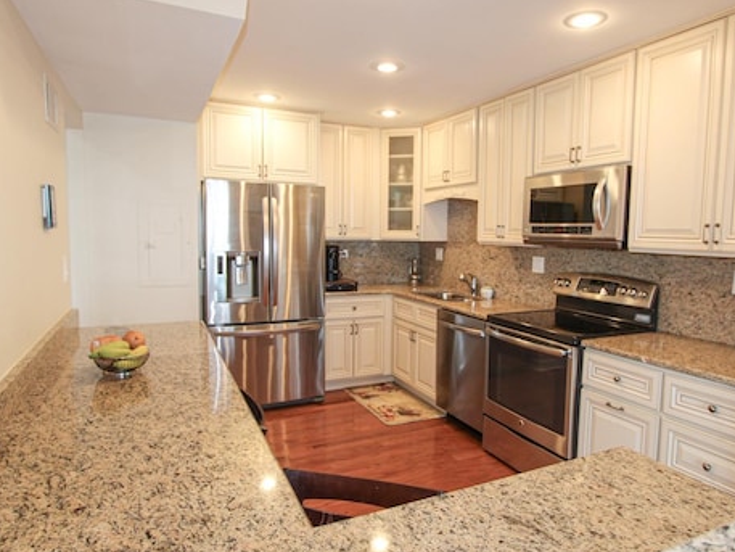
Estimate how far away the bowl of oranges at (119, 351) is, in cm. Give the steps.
Edge pixels: (88, 354), (149, 354)
Real size ≈ 20.0 cm
Apparent size = 149 - 88 = 61 px
Focal length ≈ 470 px
Distance = focal length × real size / apparent size = 470 × 20.0 / 61 = 154.1 cm
